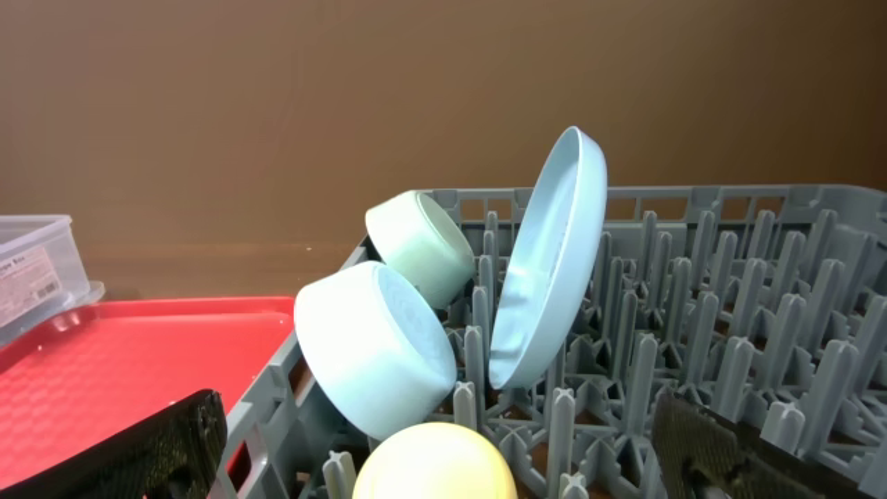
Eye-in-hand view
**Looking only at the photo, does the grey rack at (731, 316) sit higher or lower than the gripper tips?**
The grey rack at (731, 316) is higher in the photo.

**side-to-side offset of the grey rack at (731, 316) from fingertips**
It's 264 mm to the right.

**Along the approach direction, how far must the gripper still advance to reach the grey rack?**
Roughly 274 mm.

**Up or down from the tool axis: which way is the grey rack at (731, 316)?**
It's down in the gripper's frame.

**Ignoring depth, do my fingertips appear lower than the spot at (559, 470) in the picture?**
No.

